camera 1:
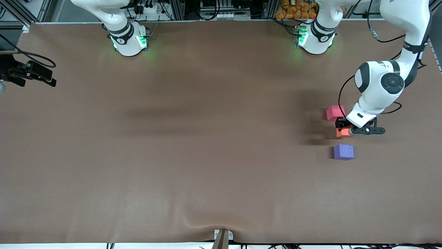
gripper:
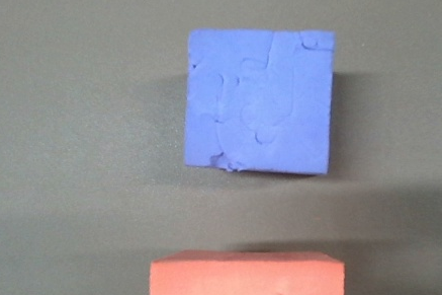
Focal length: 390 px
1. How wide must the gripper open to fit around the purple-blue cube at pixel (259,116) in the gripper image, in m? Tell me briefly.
About 0.061 m.
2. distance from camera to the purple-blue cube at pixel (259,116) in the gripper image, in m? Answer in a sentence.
It's about 0.165 m away.
